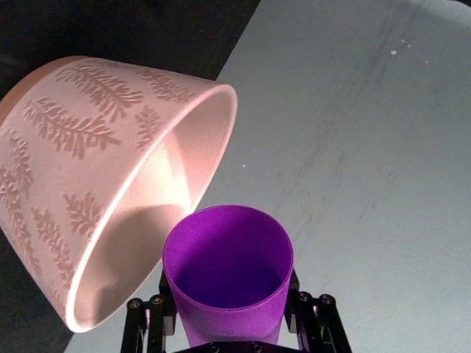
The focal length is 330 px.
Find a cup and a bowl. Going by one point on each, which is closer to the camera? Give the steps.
Cup: at (229, 265), depth ≈ 16.0 cm
Bowl: at (65, 171), depth ≈ 11.0 cm
Depths: 11.0 < 16.0
Closer: bowl
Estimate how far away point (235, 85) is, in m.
0.67
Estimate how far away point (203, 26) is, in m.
0.27
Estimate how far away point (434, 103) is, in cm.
58.5
